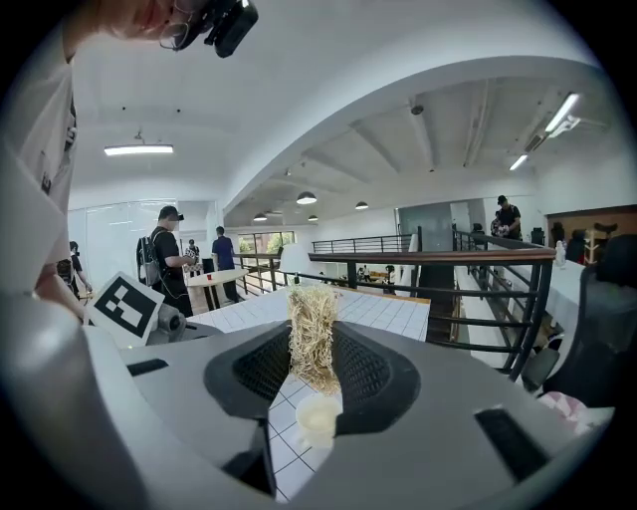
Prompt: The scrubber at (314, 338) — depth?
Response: 0.10 m.

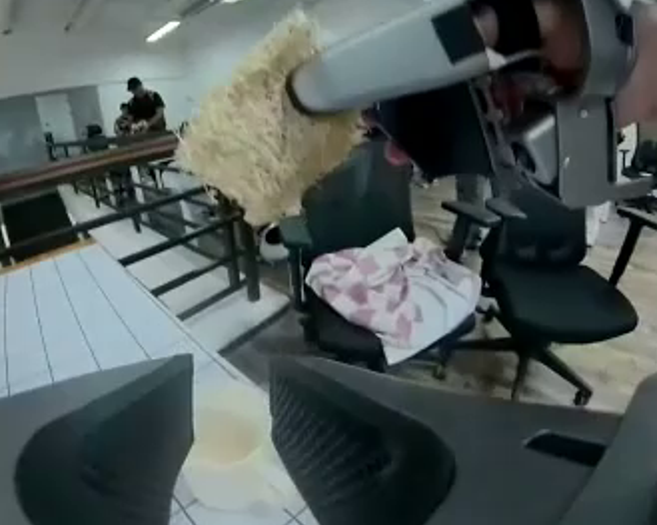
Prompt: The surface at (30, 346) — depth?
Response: 0.34 m.

